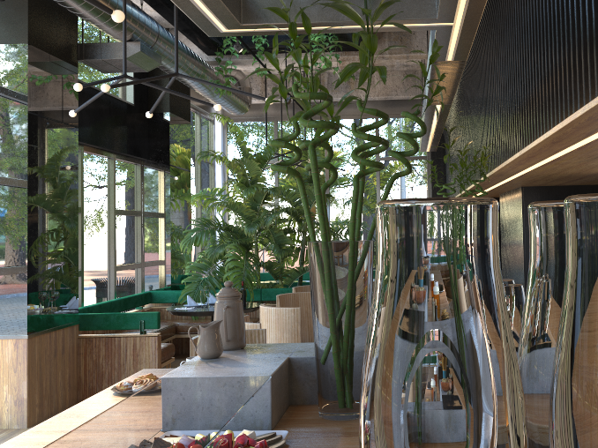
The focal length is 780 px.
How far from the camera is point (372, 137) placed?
220 centimetres

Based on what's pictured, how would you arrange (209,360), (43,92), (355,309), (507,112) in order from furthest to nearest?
(43,92)
(507,112)
(209,360)
(355,309)

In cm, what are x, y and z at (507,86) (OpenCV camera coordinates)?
(144, -95, 528)

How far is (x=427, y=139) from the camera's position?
6.19 m

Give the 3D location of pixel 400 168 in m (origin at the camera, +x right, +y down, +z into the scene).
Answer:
(1.93, -1.05, 14.73)

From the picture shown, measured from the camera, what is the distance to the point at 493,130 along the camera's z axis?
6279 millimetres

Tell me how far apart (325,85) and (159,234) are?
15.4 feet

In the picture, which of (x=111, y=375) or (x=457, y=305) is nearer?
(x=457, y=305)

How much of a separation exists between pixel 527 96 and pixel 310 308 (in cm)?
265

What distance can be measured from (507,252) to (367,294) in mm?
7666

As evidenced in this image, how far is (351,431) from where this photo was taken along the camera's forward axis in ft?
7.12

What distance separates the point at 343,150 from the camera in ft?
48.8

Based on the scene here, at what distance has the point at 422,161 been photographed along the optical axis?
14.7 meters

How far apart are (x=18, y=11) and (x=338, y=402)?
586 cm

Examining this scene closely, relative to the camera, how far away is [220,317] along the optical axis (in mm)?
2742

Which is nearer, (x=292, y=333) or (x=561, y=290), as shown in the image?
(x=561, y=290)

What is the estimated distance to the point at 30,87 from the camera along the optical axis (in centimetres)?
705

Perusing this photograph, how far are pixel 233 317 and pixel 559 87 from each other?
73.2 inches

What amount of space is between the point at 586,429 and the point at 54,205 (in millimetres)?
7456

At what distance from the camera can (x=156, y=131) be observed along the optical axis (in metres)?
11.0

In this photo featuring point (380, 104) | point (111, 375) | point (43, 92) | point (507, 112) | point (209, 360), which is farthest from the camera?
point (380, 104)

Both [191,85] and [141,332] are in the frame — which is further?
[191,85]

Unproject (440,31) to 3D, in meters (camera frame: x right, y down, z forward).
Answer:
(0.51, -0.70, 2.76)
